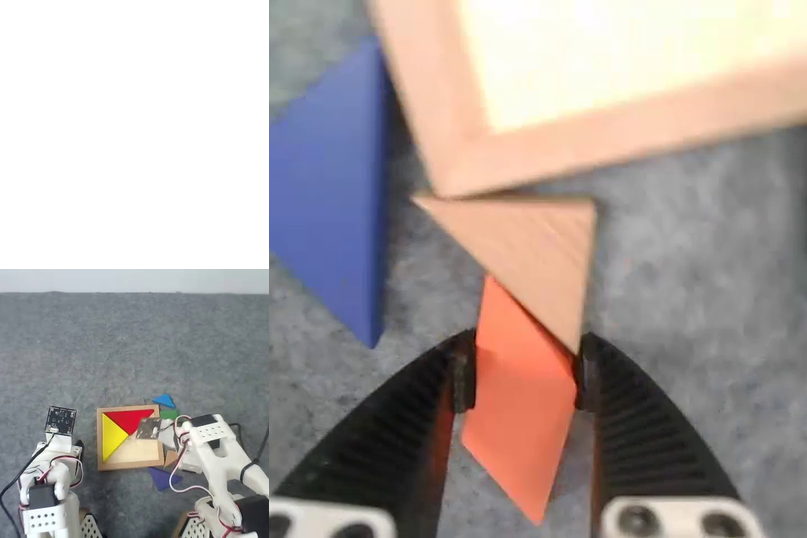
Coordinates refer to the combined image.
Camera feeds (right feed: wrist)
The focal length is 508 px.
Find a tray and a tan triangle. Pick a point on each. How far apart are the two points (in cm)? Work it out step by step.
Tray: pixel (667, 112), depth ~ 8.8 cm
Tan triangle: pixel (527, 248), depth ~ 10.4 cm
Offset in the image plane ~ 3.3 cm
Depth offset = 10.4 - 8.8 = 1.6 cm
Straight-line distance = sqrt(offset in the image plane**2 + depth offset**2) = sqrt(3.3**2 + 1.6**2) = 3.7 cm
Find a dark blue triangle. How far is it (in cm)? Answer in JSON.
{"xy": [321, 224], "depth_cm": 10.3}
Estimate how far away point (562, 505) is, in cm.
14.9
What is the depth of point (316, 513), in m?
0.072
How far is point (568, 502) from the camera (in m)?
0.149
